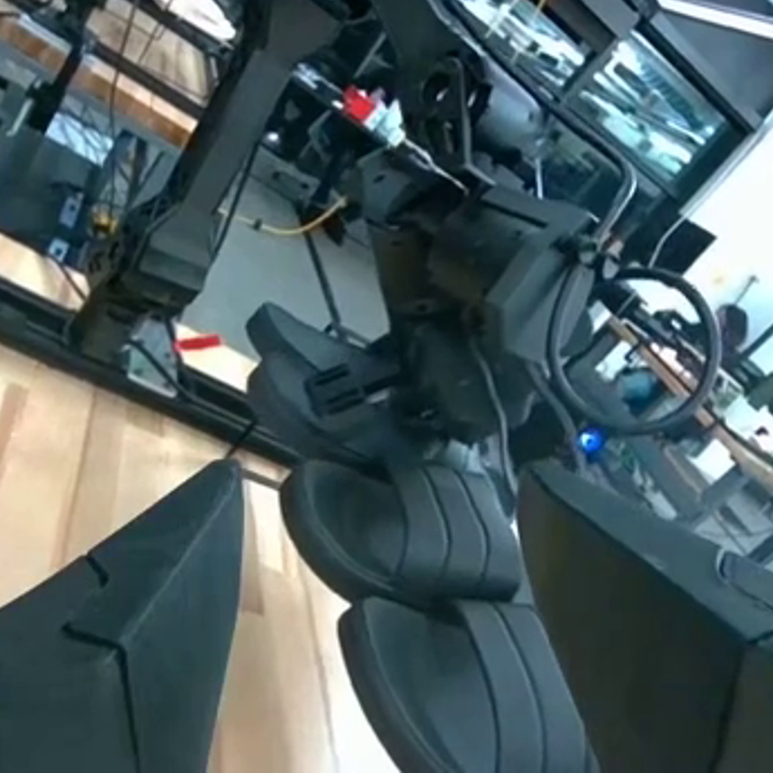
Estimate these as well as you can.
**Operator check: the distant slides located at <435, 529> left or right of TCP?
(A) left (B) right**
(B) right

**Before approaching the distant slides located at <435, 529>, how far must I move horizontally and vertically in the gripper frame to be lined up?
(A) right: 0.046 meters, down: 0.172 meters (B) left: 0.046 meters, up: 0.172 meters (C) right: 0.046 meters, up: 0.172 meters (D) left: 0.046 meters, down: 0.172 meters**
(A) right: 0.046 meters, down: 0.172 meters

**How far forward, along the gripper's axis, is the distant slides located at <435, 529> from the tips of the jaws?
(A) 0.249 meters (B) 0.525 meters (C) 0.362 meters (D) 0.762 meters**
(A) 0.249 meters

